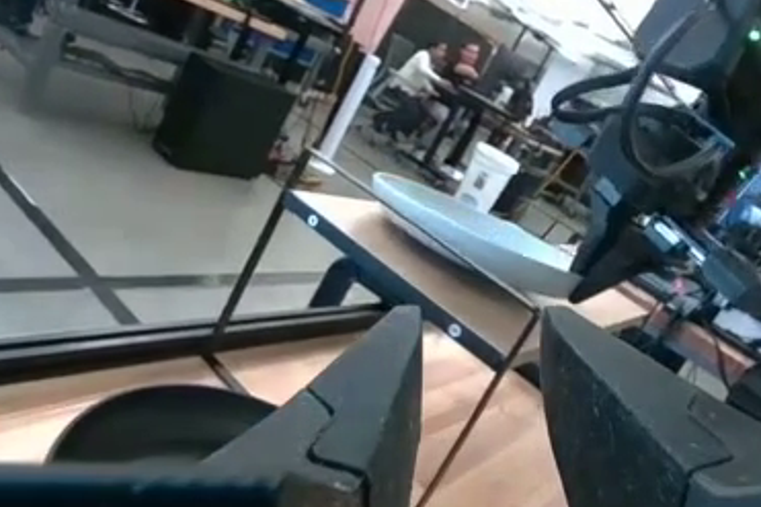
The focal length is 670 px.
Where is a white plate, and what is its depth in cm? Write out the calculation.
Location: (522, 259)
Edges: (378, 196), (575, 282)
Size in the image = √((575 − 378)² + (282 − 196)²) = 215 px
True size ≈ 14.7 cm
Distance = focal length × true size ÷ size in the image = 670 × 14.7 ÷ 215 = 45.8 cm
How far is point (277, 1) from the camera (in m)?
3.82
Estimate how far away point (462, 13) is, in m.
5.11
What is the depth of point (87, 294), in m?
2.07
